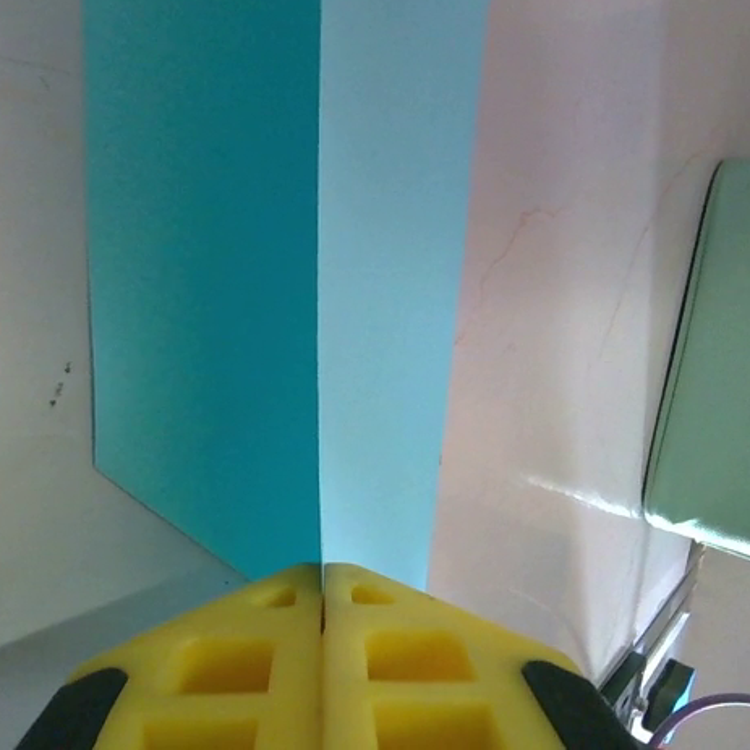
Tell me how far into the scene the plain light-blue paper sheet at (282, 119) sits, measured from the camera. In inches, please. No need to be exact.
roughly 3 inches

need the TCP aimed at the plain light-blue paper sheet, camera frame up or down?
up

